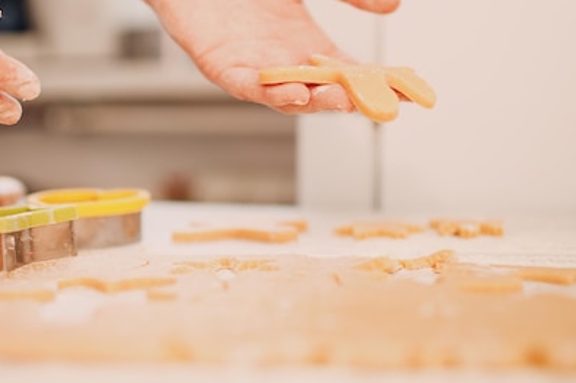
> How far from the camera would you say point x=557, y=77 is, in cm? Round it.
68 cm
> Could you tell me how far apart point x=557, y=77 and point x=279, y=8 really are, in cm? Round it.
18 cm
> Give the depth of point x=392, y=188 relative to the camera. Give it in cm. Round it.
72 cm
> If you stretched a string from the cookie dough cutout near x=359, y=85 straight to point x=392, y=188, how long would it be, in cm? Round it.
19 cm
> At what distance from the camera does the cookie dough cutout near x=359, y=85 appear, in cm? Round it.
54 cm
